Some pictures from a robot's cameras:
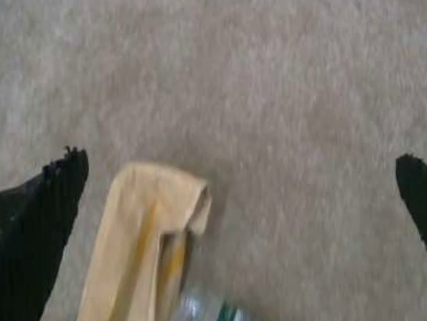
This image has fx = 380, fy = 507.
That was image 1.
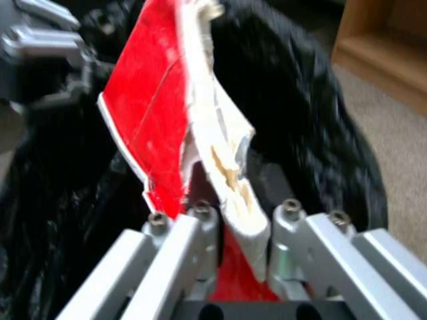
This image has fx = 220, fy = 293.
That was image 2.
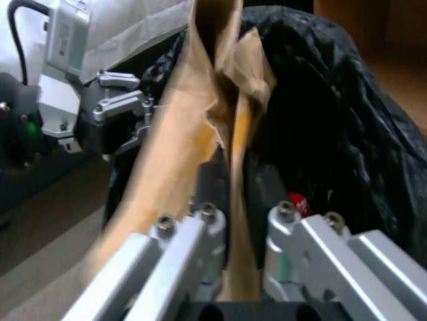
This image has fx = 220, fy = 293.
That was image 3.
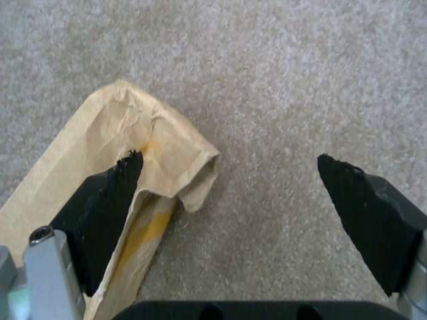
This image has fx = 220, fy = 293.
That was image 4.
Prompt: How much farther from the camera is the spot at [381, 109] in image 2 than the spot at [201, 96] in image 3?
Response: 571 millimetres.

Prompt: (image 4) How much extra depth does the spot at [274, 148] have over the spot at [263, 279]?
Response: Approx. 29 millimetres.

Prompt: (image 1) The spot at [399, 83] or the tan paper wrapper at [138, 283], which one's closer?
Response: The tan paper wrapper at [138, 283].

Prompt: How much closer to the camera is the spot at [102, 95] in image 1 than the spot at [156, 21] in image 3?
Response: 73 millimetres.

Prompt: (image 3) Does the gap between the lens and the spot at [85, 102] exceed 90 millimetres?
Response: Yes.

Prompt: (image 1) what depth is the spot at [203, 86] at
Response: Approx. 416 millimetres.

